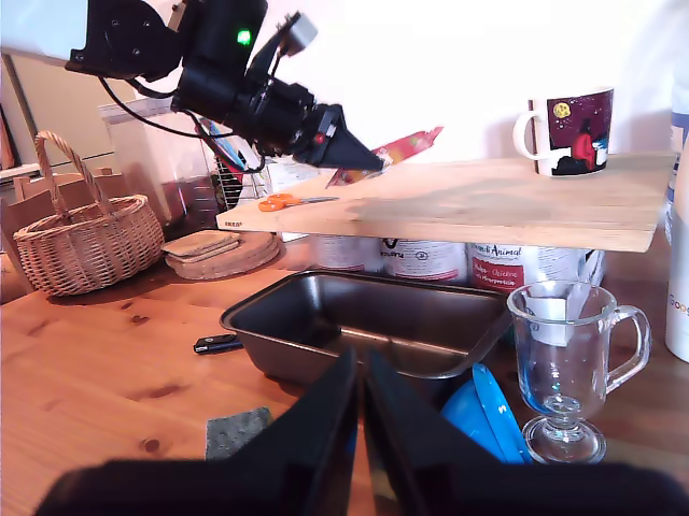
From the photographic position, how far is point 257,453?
0.080m

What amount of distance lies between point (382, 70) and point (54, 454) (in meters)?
0.850

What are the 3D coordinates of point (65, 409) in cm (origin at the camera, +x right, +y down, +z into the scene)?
(-30.1, 15.9, 51.9)

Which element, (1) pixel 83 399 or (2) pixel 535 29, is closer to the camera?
(1) pixel 83 399

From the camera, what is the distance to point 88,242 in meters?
0.876

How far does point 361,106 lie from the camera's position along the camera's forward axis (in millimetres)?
1045

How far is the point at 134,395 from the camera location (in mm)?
525

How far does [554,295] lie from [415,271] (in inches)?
8.26

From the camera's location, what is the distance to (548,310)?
382 millimetres

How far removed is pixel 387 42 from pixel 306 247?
44.7cm

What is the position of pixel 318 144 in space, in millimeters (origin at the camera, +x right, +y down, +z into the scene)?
(-30, -105, 449)

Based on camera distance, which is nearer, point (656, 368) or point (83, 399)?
point (656, 368)

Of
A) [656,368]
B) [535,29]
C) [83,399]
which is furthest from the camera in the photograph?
[535,29]

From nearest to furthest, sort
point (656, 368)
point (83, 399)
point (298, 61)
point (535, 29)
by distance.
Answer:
1. point (656, 368)
2. point (83, 399)
3. point (535, 29)
4. point (298, 61)

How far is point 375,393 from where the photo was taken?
0.336ft

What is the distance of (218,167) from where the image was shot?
1199 millimetres

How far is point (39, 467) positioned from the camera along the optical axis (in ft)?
1.419

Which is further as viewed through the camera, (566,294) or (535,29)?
(535,29)

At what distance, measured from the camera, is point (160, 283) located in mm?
886

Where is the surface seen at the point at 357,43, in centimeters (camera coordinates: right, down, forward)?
(1.4, -44.0, 100.3)

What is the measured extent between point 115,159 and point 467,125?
82.8 centimetres

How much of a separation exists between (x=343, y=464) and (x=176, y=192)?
3.984 feet

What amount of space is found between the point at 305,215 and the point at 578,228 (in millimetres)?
305
